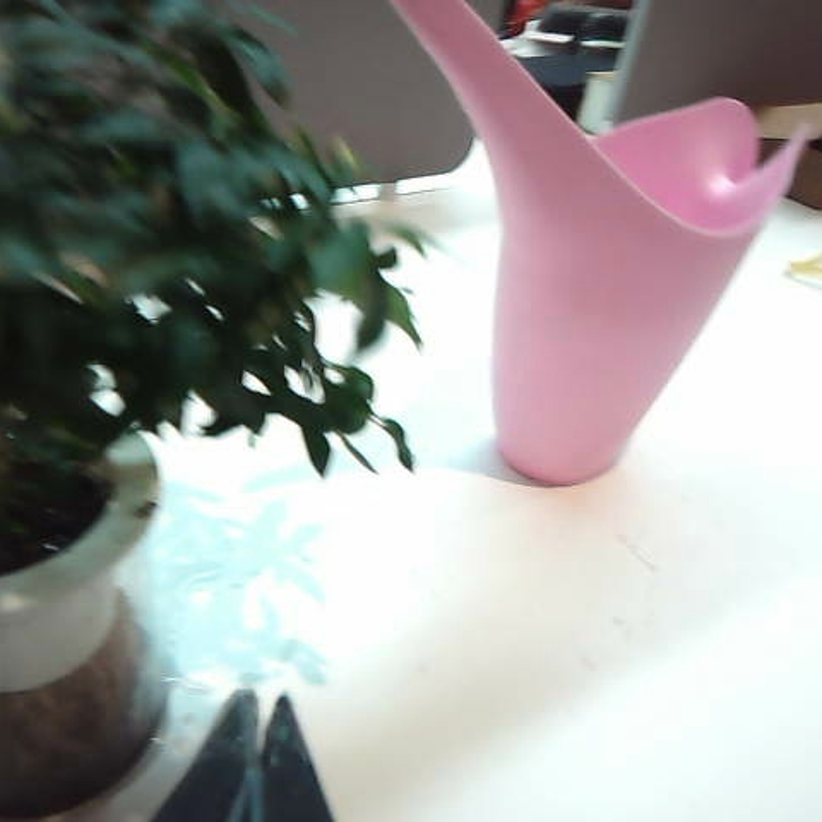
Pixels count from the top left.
[request] Relative to the TCP, is the plant near (17,649) off to the right? (Y/N)
[reply] N
[request] Project the fingertip-to-plant near (17,649) vector onto the approach axis: how long is it? Round it. Tell me briefly.
[reply] Close to 13 cm.
[request] Sideways, where's the can near (601,293) compared to the fingertips? Round it. Tell me briefly.
[reply] 14 cm to the right or so.
[request] From the fingertips, how far forward (along the gripper axis) is the can near (601,293)? Round it. Tell me briefly.
[reply] The can near (601,293) is 31 cm ahead.
